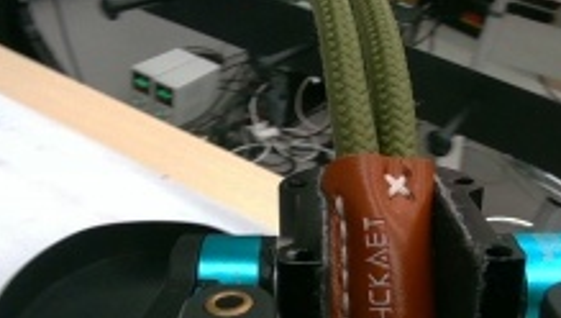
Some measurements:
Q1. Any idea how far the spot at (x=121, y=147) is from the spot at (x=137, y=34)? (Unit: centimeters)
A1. 173.8 cm

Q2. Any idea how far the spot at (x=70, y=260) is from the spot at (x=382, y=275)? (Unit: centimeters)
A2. 28.6 cm

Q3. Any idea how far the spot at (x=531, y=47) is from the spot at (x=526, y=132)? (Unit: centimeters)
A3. 159.7 cm

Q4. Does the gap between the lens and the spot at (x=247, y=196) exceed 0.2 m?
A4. yes

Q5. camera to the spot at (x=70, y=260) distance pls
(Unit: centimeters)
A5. 33.3 cm

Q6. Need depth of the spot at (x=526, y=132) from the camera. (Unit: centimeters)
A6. 18.9 cm

